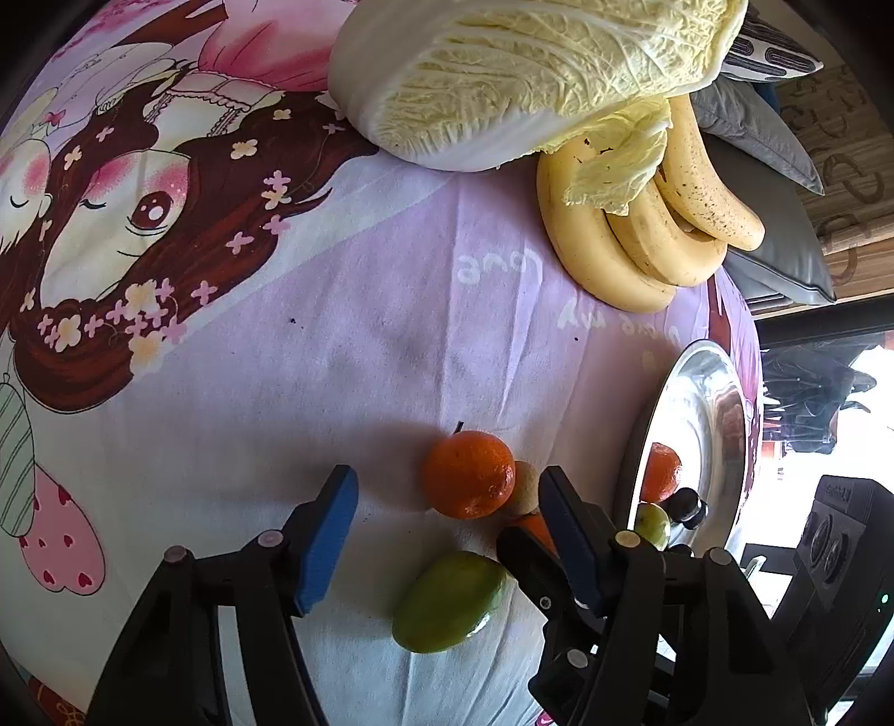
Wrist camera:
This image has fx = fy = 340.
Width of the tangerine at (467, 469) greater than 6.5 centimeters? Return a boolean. false
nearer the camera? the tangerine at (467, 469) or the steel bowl the tangerine
